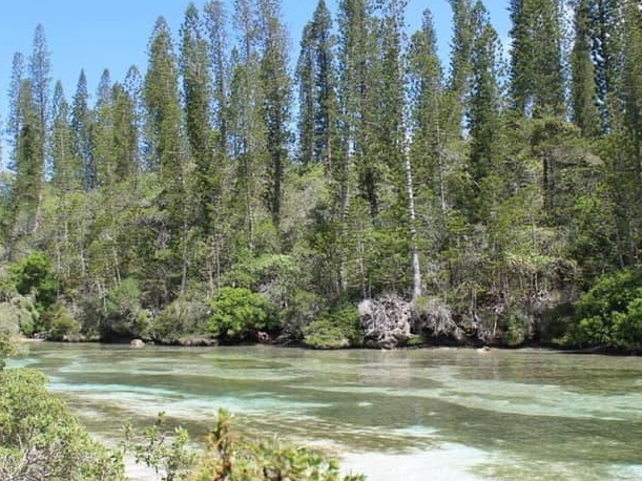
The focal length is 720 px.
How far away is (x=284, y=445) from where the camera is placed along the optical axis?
262cm

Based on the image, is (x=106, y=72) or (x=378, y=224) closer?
(x=378, y=224)

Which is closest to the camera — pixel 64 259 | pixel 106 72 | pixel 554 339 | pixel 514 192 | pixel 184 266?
pixel 554 339

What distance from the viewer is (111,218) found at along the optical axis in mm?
45599

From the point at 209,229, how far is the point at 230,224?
1314 millimetres

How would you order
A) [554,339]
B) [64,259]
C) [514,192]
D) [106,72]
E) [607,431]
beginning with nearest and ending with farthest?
[607,431] → [554,339] → [514,192] → [64,259] → [106,72]

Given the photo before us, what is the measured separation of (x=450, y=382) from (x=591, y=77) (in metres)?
25.9

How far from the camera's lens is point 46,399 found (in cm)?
614

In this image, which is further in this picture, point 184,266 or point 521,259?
point 184,266

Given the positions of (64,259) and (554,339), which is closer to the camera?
(554,339)

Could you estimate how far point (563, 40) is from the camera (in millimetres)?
41303

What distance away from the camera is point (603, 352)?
22792 millimetres

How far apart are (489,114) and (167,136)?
19.4 m

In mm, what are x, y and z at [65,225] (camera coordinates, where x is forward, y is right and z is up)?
(48134, -16695, 1006)

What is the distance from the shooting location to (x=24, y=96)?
69207 mm

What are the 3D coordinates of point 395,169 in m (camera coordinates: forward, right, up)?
(32.08, 3.33, 3.16)

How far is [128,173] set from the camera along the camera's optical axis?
55.8m

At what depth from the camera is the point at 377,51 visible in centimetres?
3495

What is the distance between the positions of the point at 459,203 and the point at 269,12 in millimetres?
23680

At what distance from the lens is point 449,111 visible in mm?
32448

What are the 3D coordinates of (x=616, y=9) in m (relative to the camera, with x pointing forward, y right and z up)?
(31.14, 12.95, 10.12)

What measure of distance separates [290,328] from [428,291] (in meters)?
6.40

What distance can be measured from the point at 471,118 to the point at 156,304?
18.8 m
